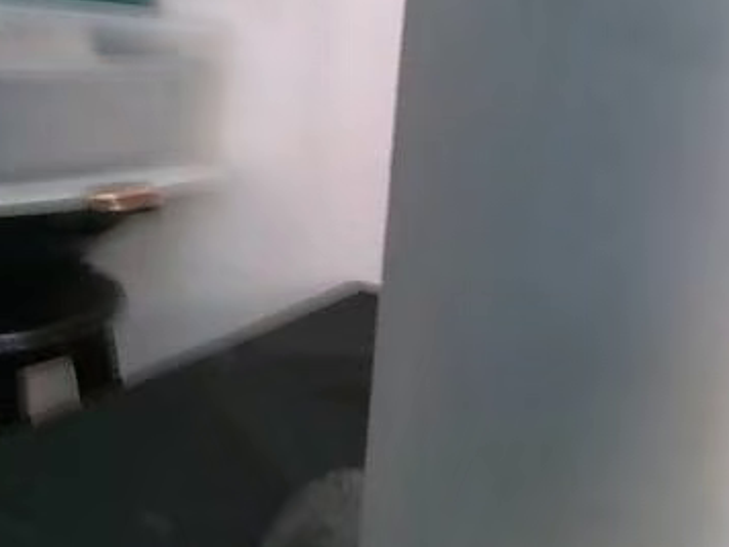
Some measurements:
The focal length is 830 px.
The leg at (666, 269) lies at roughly 5.0 cm from the camera.
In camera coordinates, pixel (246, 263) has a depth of 82.9 cm.
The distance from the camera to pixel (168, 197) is 78.0 cm.
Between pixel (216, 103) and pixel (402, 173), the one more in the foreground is pixel (402, 173).
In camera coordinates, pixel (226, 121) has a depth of 78.8 cm.
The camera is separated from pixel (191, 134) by 80.3 cm.
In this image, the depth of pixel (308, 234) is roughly 78.7 cm.
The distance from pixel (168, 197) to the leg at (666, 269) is 75.9 cm.
